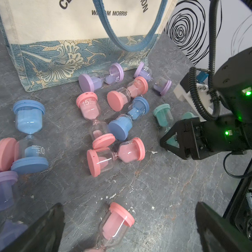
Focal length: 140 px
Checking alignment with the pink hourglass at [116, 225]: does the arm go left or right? left
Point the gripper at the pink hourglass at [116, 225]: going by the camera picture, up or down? down
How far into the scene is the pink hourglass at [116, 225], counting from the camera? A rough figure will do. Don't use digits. twenty centimetres
